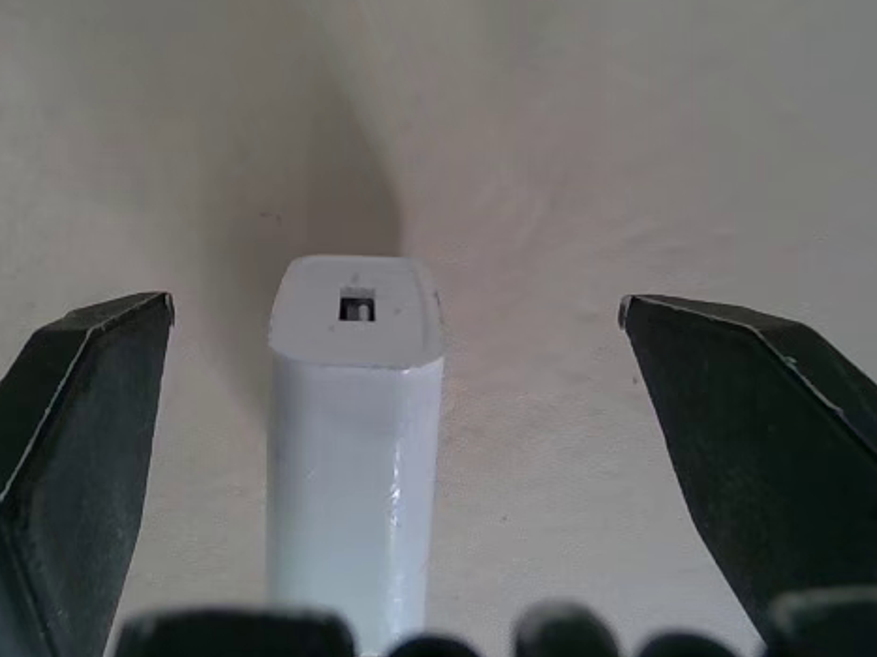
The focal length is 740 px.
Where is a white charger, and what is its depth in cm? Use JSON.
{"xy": [353, 335], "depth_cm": 9.6}
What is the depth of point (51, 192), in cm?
12.2
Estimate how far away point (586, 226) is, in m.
0.12
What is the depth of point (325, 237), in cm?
12.5
